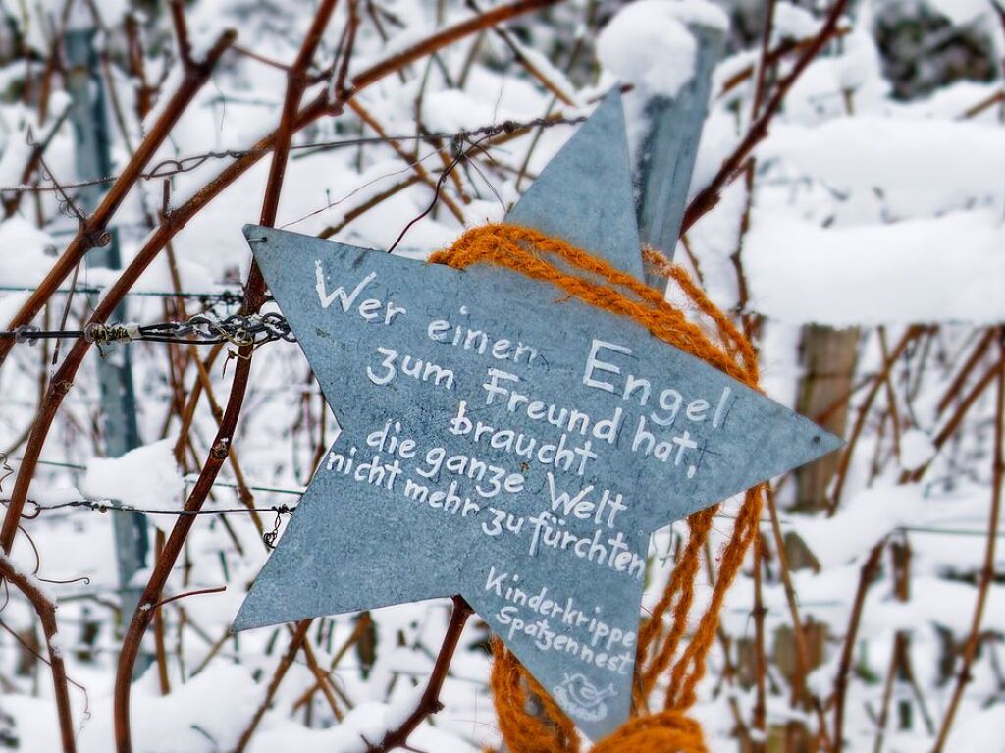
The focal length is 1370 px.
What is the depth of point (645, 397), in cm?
67.6
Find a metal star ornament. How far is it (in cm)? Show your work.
Pixel: (510, 435)
Opposite edges: (269, 229), (626, 717)
Size in pixels = √((626 - 269)² + (717 - 229)²) = 605 px
True size ≈ 30.0 cm
Depth = focal length · true size / size in pixels = 1370 · 30.0 / 605 = 67.9 cm
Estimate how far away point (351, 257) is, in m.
0.688
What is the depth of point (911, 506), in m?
1.004
